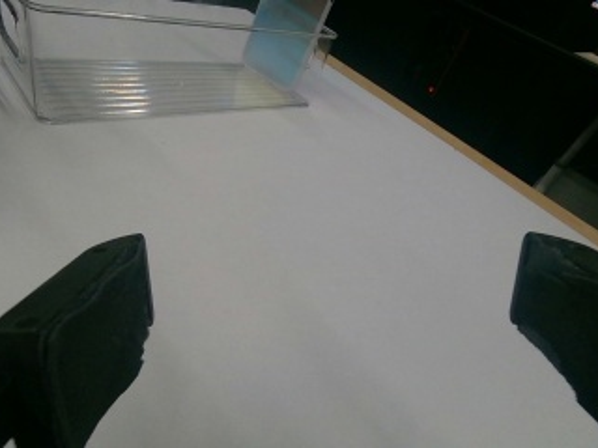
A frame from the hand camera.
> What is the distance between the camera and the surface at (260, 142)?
33.2 cm
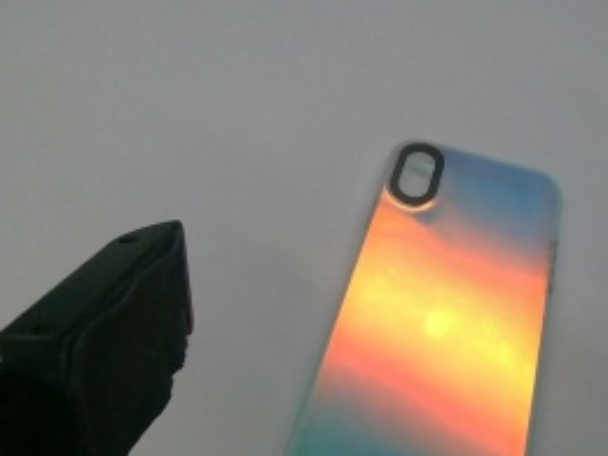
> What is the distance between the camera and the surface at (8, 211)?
21.5 cm
